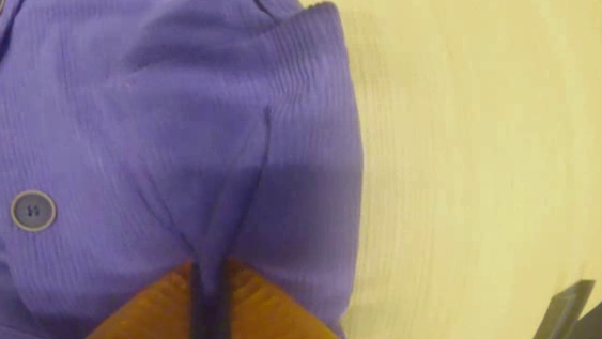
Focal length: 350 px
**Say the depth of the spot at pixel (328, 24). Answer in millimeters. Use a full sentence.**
The distance from the camera to the spot at pixel (328, 24) is 133 mm.

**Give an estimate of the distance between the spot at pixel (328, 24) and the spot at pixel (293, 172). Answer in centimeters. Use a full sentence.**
Measured point to point, the spot at pixel (328, 24) and the spot at pixel (293, 172) are 6.9 cm apart.

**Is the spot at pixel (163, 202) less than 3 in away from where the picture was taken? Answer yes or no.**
No.

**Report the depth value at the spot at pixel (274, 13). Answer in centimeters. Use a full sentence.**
The estimated depth of the spot at pixel (274, 13) from the camera is 13.6 cm.

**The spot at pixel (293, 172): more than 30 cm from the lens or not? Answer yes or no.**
No.

